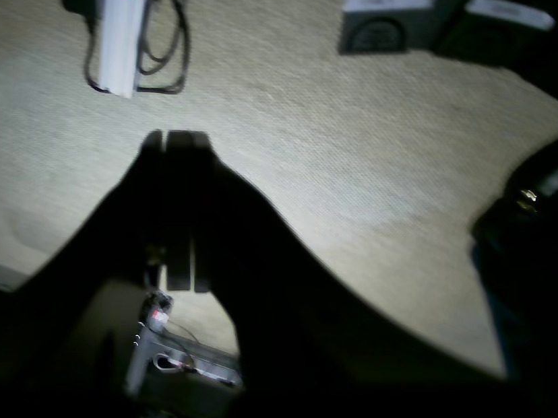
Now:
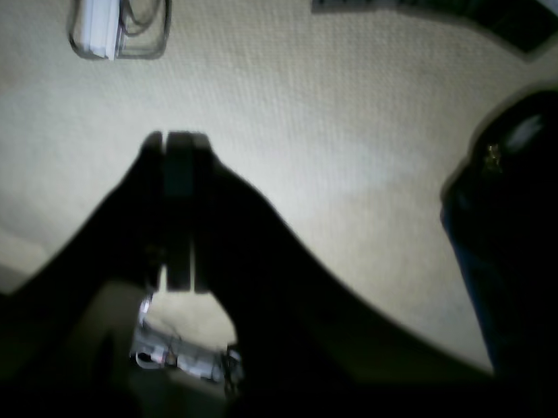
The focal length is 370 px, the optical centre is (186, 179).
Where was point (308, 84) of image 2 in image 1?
[333, 119]
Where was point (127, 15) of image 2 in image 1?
[145, 52]
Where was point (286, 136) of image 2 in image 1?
[308, 168]
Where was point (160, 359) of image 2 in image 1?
[179, 363]
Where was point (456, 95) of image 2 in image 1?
[491, 133]
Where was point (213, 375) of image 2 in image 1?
[231, 378]
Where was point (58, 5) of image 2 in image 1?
[73, 41]
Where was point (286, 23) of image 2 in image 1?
[310, 62]
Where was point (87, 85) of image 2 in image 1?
[104, 116]
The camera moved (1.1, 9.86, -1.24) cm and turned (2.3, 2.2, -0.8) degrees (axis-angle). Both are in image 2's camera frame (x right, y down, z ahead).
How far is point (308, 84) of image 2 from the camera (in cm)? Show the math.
In image 1: (333, 119)
Lens distortion: small
Without the rotation = (333, 119) rotated by (-2.3, -2.2, 0.8) degrees = (317, 137)
Shift in y = 137 - 84 = 53 px
Pixels from centre = 137 - 179 = -42 px
Depth = (focal length * move down - pixels from centre * move ahead) / shift = (370 * 9.86 - (-42) * (-1.24)) / 53 = (3648.2 - 52.08) / 53 = 3596.12 / 53 = 67.9 cm
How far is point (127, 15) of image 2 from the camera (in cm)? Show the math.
In image 1: (145, 52)
Lens distortion: small
Without the rotation = (145, 52) rotated by (-2.3, -2.2, 0.8) degrees = (133, 67)
Shift in y = 67 - 15 = 52 px
Pixels from centre = 67 - 179 = -112 px
Depth = (focal length * move down - pixels from centre * move ahead) / shift = (370 * 9.86 - (-112) * (-1.24)) / 52 = (3648.2 - 138.88) / 52 = 3509.32 / 52 = 67.5 cm
